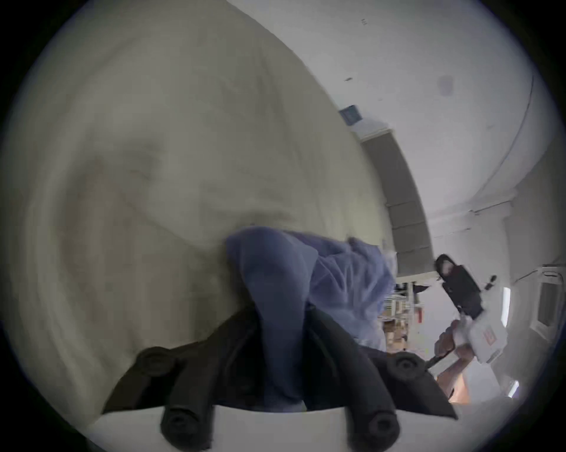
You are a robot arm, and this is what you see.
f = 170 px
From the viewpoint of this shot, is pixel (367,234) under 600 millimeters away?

Yes.

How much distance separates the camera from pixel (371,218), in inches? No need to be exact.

23 inches.

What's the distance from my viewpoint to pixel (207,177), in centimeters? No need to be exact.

11 centimeters.

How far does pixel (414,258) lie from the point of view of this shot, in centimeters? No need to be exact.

84 centimeters.

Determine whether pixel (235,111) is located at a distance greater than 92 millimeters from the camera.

Yes.

